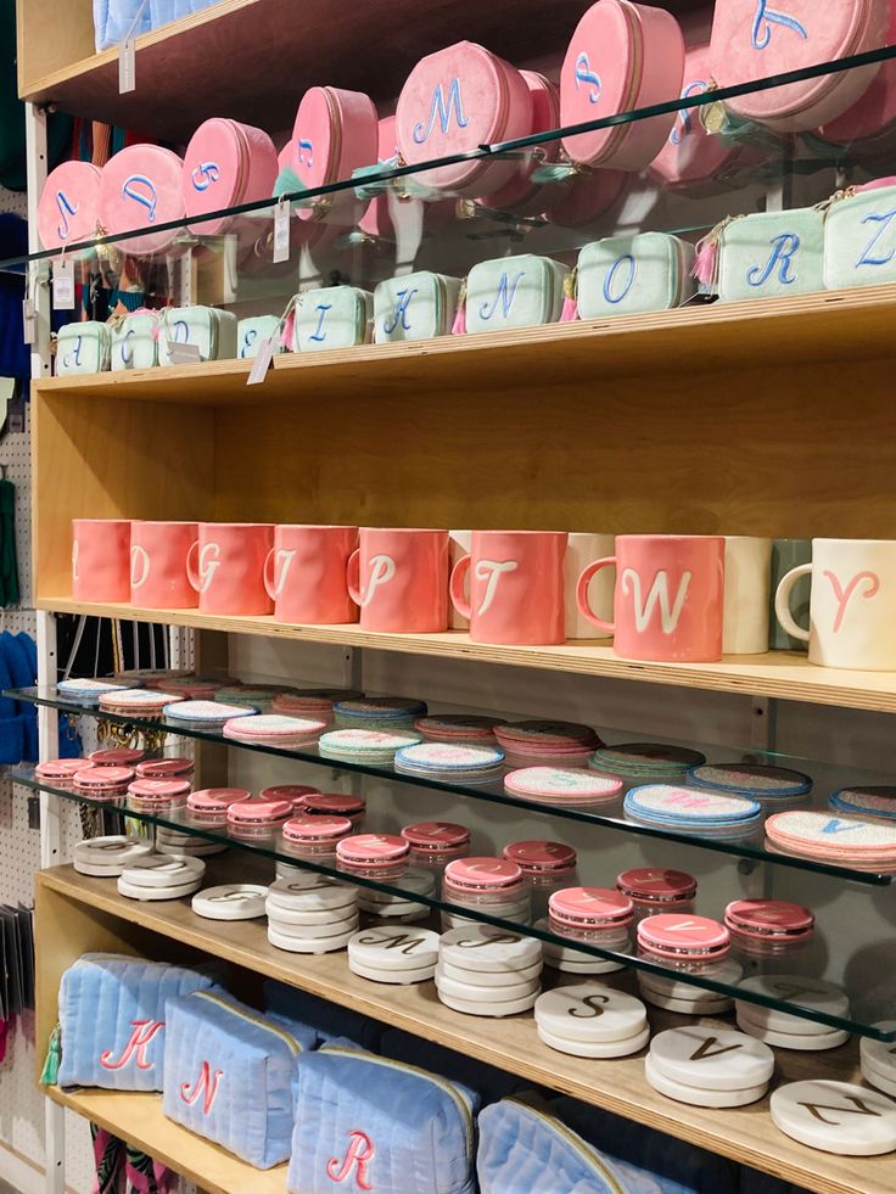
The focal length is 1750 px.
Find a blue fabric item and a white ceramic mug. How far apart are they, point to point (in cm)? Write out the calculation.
Blue fabric item: at (379, 1127), depth ≈ 160.6 cm
White ceramic mug: at (746, 594), depth ≈ 143.1 cm
Difference across the image ≈ 57.9 cm
Depth difference = 160.6 − 143.1 = 17.5 cm
Total distance = √(difference across the image² + depth difference²) = √(57.9² + 17.5²) = 60.5 cm
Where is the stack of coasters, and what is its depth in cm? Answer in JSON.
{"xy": [693, 811], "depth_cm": 139.4}
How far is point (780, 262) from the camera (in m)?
1.344
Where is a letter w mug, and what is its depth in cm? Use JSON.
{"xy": [664, 598], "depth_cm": 138.9}
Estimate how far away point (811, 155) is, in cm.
138.1
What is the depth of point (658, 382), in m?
1.663
